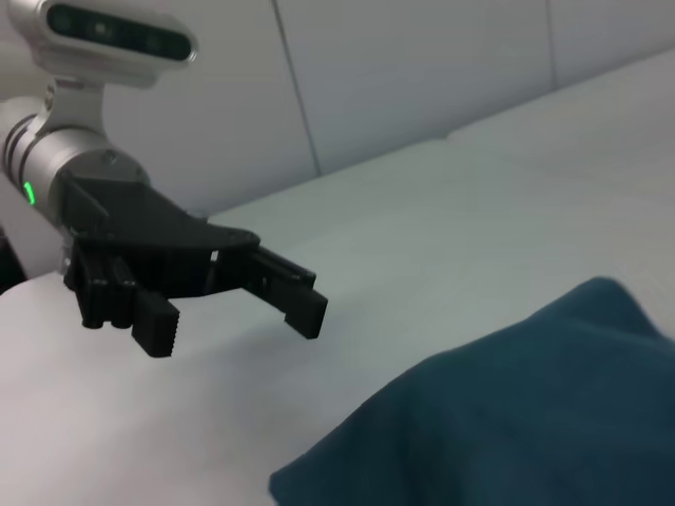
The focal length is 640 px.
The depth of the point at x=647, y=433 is 0.268 meters.
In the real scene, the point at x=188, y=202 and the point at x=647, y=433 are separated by 0.675 meters, point to point.
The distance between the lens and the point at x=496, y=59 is 0.931 meters.
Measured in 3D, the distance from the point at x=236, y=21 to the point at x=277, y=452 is 0.579 meters.
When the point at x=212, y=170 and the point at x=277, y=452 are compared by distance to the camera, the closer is the point at x=277, y=452.
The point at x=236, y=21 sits 0.789 meters from the camera.
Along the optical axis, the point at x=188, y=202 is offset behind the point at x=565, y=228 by 0.281 meters.
